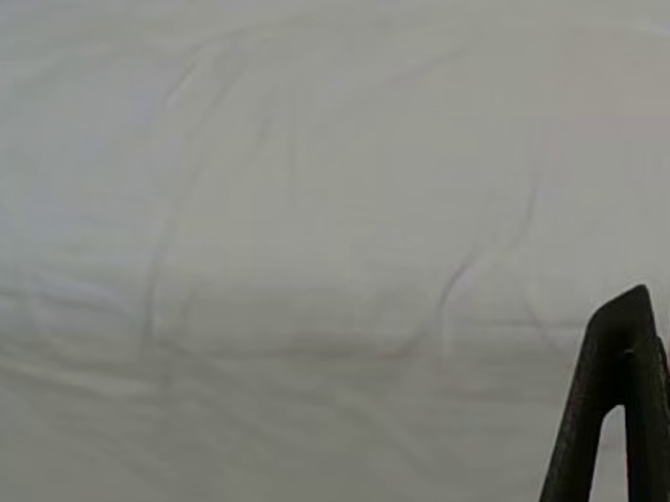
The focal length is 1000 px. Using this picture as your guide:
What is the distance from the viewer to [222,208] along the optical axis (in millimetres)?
397

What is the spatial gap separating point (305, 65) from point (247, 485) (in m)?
0.18

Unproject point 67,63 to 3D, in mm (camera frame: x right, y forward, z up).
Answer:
(-109, 475, 77)

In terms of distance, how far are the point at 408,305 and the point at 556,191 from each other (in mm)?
70

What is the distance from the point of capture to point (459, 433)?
0.38m

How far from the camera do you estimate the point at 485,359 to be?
14.34 inches

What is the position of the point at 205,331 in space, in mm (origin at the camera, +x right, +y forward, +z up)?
(-46, 390, -31)

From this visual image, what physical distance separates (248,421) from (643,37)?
24.7cm

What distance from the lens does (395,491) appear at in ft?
1.33

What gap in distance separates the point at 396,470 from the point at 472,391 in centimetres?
5.2

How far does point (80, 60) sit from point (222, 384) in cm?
16.3

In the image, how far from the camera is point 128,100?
447mm

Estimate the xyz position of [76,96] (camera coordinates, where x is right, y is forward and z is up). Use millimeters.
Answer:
(-101, 453, 61)

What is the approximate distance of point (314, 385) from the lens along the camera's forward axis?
38.8cm

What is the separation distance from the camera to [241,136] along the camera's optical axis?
0.42m

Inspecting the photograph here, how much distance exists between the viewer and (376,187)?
390 millimetres

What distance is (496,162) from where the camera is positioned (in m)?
0.39
